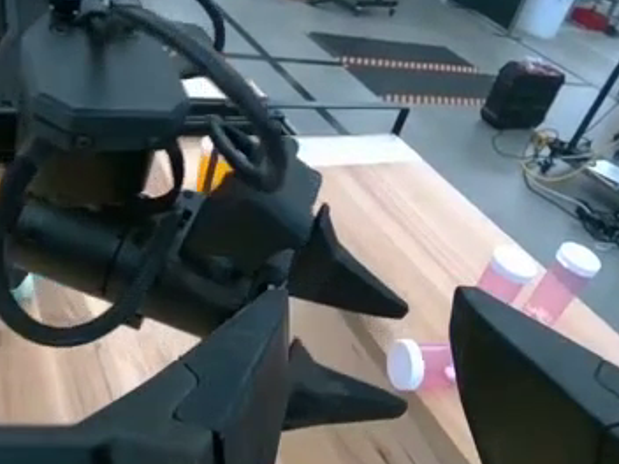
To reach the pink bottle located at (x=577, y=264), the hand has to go right.
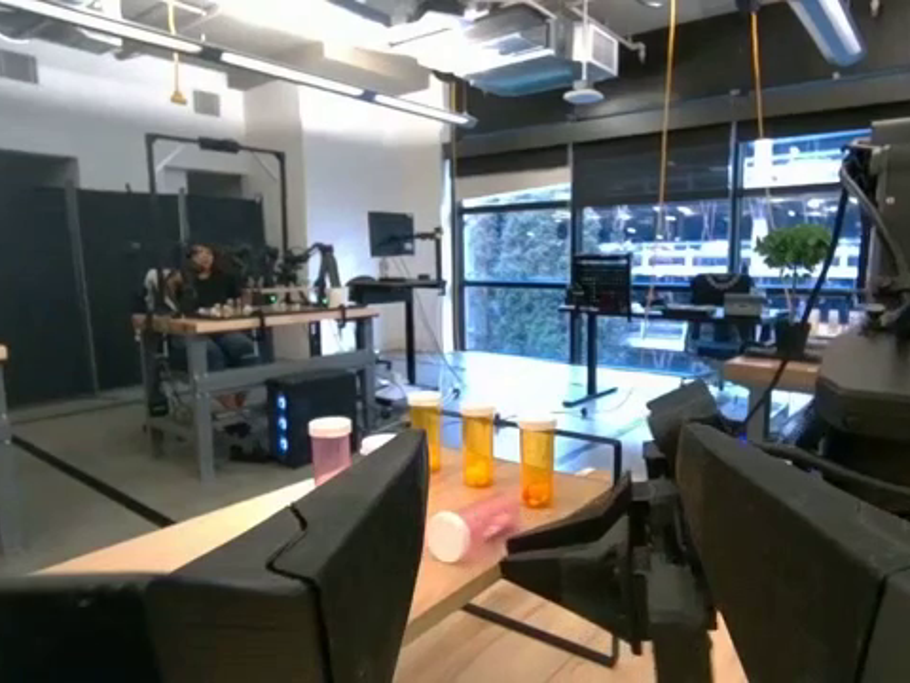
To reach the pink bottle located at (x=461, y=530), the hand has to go left.
